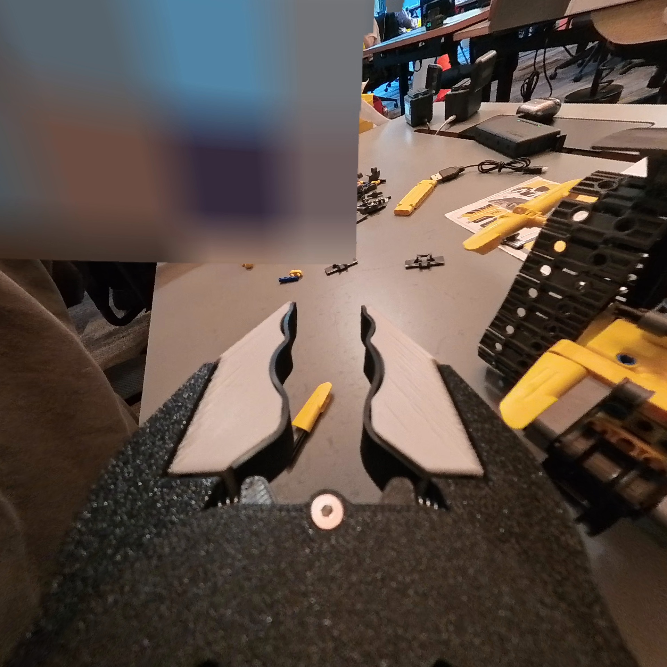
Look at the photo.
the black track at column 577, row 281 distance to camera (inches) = 4.9
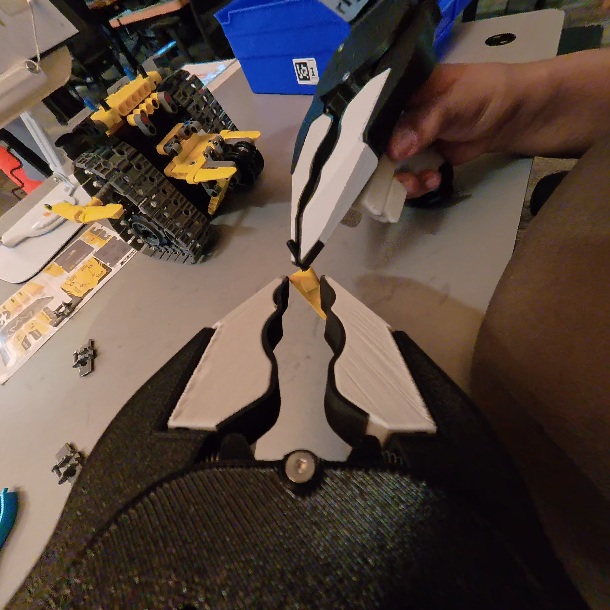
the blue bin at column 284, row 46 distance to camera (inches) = 13.9
